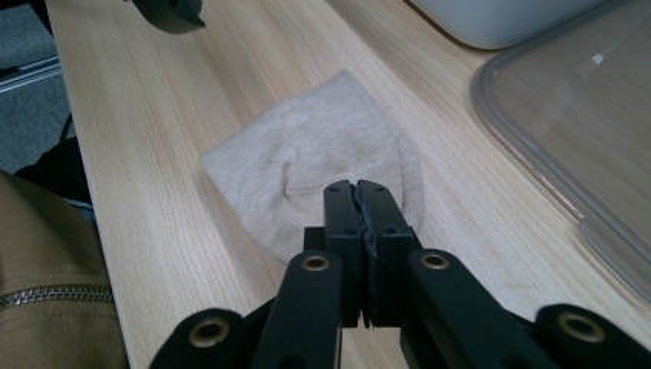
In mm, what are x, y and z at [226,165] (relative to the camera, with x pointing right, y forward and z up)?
(-45, 151, 9)

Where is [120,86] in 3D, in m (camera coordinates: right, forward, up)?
(-0.124, 0.201, 0.059)

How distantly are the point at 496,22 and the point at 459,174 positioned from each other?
8.9 cm

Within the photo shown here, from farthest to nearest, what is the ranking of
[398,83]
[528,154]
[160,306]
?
1. [398,83]
2. [528,154]
3. [160,306]

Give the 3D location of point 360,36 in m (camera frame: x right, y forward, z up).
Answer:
(0.023, 0.216, 0.096)

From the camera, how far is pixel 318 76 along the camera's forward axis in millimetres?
200

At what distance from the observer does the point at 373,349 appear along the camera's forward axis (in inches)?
5.13

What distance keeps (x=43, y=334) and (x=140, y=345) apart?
5.5 cm

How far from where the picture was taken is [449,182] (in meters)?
0.165

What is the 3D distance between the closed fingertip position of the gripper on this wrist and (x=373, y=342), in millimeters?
60

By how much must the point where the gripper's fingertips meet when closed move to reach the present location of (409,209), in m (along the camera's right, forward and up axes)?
(0.030, 0.040, -0.005)

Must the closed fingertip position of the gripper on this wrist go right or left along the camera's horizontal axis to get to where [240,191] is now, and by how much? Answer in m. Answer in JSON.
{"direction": "left", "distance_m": 0.046}

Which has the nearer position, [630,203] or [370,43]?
[630,203]

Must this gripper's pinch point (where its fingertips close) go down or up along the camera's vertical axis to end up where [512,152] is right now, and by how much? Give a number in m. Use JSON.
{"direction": "up", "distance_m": 0.023}

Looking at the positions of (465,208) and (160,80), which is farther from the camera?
(160,80)

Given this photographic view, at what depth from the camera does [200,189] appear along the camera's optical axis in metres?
0.166

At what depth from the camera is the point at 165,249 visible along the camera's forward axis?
0.500 feet

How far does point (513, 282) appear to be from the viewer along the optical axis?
142 mm

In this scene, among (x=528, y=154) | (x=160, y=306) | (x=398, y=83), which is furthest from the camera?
(x=398, y=83)

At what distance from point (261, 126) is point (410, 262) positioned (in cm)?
11.1

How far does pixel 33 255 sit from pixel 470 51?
0.896 ft

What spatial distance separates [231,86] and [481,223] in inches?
6.12

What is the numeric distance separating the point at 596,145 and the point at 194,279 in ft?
0.684

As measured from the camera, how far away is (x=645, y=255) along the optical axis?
144 millimetres

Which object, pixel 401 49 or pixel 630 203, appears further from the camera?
pixel 401 49

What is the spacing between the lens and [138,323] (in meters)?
0.138

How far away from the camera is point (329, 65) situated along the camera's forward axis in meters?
0.204
